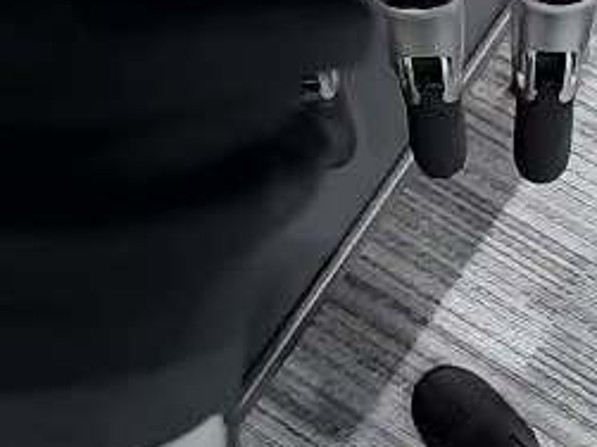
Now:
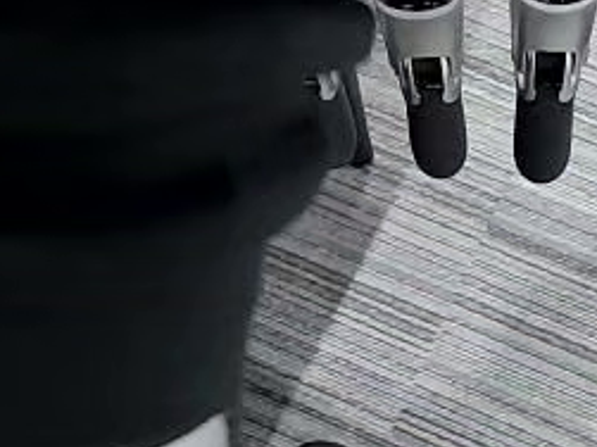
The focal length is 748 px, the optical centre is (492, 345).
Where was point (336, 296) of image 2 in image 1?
[484, 224]
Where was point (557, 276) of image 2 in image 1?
out of view
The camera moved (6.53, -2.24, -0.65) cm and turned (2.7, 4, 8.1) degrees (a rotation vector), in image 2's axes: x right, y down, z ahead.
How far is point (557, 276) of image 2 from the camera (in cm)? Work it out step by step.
Same point in image 1: out of view, so can't triangulate
Depth: about 60.7 cm
